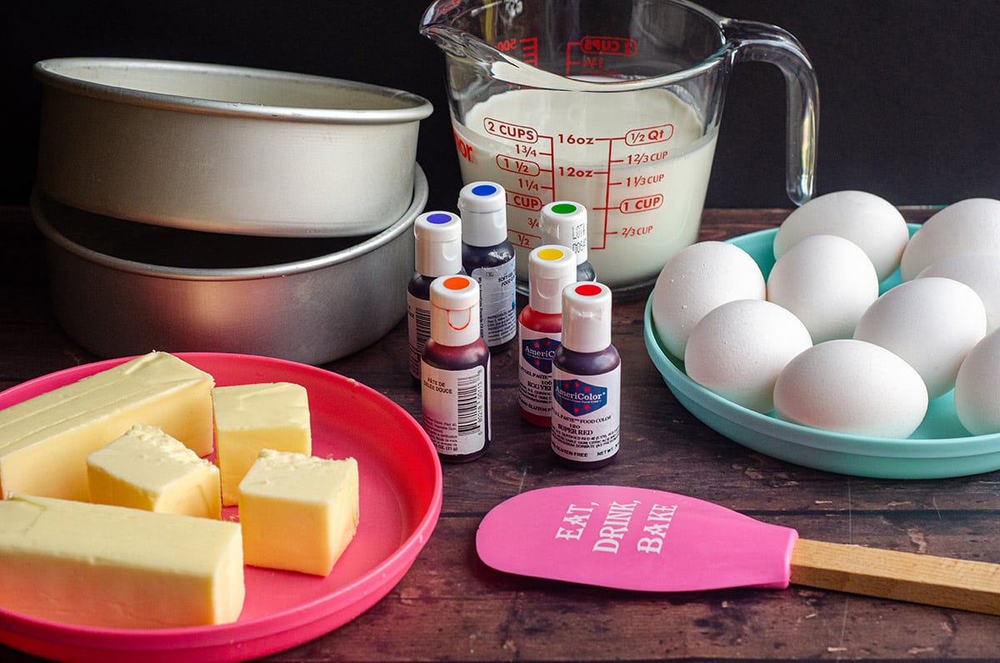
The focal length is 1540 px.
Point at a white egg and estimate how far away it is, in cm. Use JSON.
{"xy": [852, 390], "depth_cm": 60.8}
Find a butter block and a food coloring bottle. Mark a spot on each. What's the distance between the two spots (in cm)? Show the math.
Butter block: at (154, 474), depth ≈ 57.5 cm
Food coloring bottle: at (586, 380), depth ≈ 61.4 cm
Difference across the image ≈ 16.7 cm
Depth difference = 61.4 - 57.5 = 3.9 cm
Total distance = √(difference across the image² + depth difference²) = √(16.7² + 3.9²) = 17.1 cm
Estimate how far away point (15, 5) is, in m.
0.807
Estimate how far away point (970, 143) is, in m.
0.857
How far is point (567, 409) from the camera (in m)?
0.627
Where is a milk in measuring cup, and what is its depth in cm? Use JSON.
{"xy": [596, 171], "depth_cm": 71.6}
